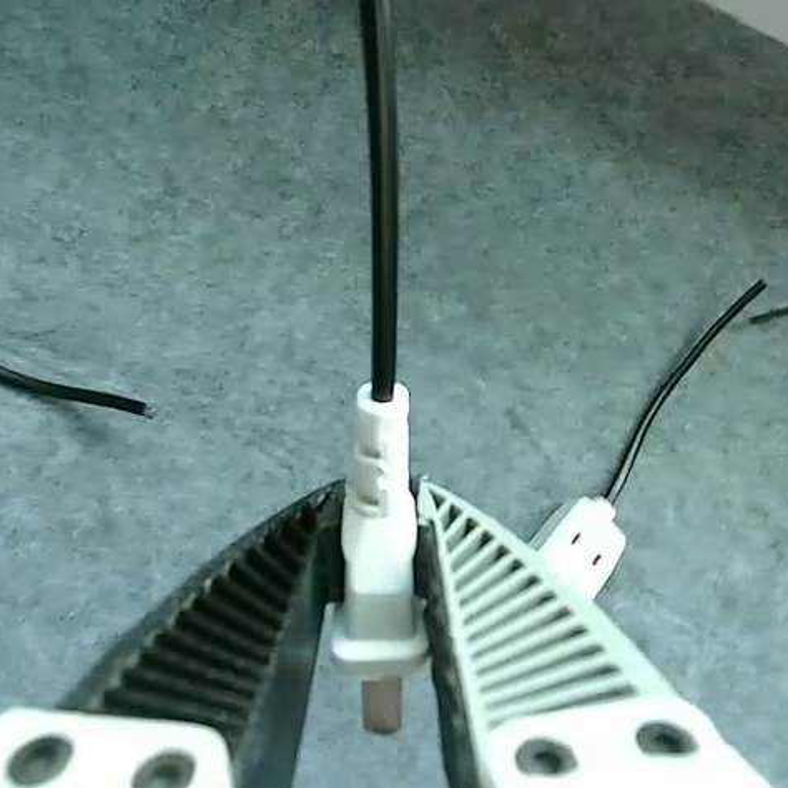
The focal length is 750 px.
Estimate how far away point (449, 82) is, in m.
0.353
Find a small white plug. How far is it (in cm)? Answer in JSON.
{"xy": [584, 544], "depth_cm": 31.7}
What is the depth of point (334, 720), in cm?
28.6
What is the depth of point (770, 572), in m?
0.345
